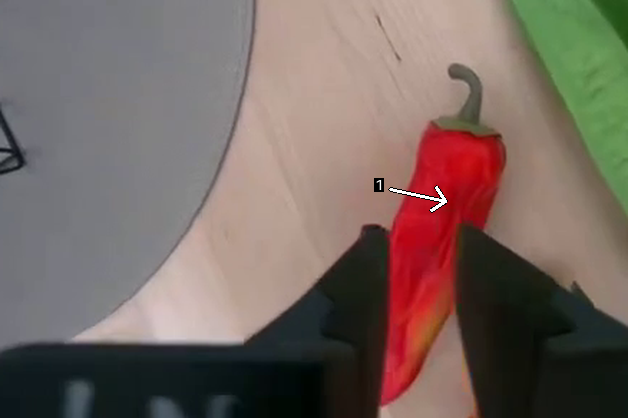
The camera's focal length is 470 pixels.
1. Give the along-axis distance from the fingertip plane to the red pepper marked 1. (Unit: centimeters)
4.6 cm
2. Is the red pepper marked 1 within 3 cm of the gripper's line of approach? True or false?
True
